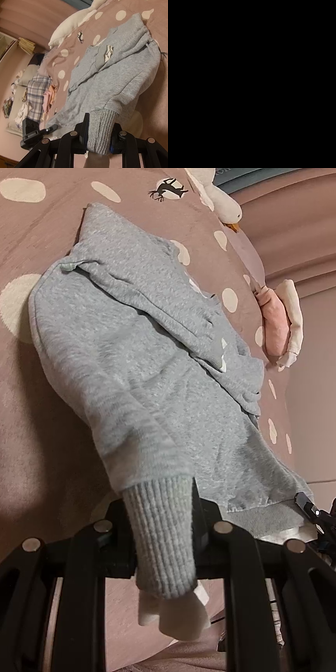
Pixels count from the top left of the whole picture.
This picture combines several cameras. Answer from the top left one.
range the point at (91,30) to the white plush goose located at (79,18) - 303 millimetres
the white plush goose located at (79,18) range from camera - 692 millimetres
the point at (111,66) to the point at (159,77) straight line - 156 millimetres
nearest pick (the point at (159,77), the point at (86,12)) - the point at (159,77)
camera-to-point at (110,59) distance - 268 millimetres
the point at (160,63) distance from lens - 143 millimetres
